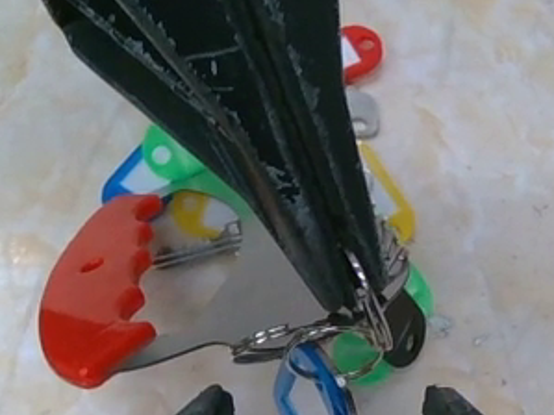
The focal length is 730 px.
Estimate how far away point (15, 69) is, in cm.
26.7
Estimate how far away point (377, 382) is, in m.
0.244
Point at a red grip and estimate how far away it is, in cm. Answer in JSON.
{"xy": [89, 301], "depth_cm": 18.5}
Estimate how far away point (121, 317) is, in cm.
18.2
